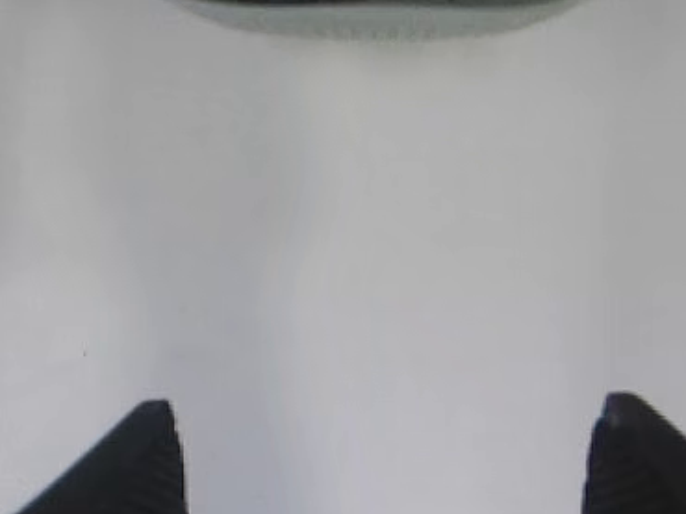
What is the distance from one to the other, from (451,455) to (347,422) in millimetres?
39

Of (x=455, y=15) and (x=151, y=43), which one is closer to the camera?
(x=455, y=15)

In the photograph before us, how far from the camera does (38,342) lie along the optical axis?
0.332 metres

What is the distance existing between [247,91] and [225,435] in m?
0.123

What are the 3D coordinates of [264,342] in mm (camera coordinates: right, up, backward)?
(-28, -31, -329)

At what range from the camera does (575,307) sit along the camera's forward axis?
1.065 ft

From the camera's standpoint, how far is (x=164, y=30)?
1.062 feet

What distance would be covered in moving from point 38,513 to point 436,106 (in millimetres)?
252

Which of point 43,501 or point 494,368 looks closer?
point 43,501

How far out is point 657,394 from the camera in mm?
325

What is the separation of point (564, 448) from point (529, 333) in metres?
0.043

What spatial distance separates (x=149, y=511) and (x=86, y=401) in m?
0.240

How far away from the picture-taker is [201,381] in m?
0.331

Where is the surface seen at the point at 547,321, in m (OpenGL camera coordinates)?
(0.074, -0.023, -0.325)

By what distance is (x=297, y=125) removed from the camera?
12.77 inches

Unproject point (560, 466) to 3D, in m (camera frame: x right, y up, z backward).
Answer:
(0.079, -0.076, -0.328)

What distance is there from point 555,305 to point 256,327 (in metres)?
0.108

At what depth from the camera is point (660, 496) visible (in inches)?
3.59

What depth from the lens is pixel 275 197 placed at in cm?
32.6

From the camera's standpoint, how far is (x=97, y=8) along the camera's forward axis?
1.064 feet

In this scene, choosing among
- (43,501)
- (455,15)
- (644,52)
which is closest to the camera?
(43,501)

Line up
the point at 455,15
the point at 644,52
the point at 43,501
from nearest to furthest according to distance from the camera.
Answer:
the point at 43,501, the point at 455,15, the point at 644,52

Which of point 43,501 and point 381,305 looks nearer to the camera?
point 43,501
